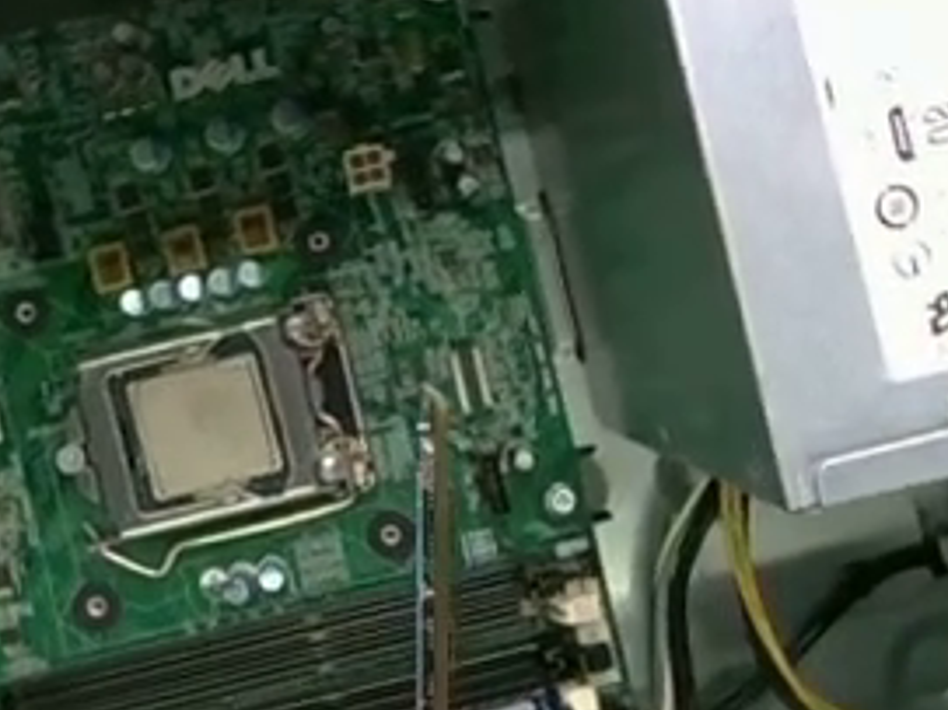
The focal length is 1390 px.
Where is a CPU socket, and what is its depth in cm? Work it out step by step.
Position in the image: (215, 428)
Endpoints: (92, 455), (350, 390)
Size in pixels = sqrt((350 - 92)**2 + (455 - 390)**2) = 266 px
Real size ~ 6.5 cm
Distance from the camera = focal length * real size / size in pixels = 1390 * 6.5 / 266 = 34.0 cm
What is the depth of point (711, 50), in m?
0.205
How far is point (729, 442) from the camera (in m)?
0.230
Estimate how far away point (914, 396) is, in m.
0.205
